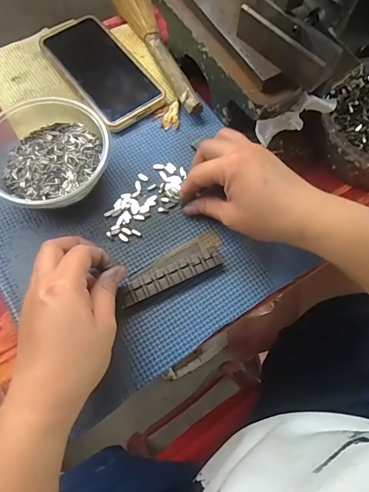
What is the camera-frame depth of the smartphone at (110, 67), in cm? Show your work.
Edge pixels: (63, 26), (144, 118)
Physical span parallel to the image plane ≈ 13.7 cm
Apparent span = √((144 - 63)² + (118 - 26)²) = 123 px
Focal length ≈ 360 px
Distance from the camera = focal length × physical span / apparent span = 360 × 13.7 / 123 = 40.1 cm
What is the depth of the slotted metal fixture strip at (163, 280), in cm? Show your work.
Edge pixels: (117, 300), (220, 254)
Physical span parallel to the image plane ≈ 10.0 cm
Apparent span = √((220 - 117)² + (300 - 254)²) = 113 px
Distance from the camera = focal length × physical span / apparent span = 360 × 10.0 / 113 = 31.9 cm
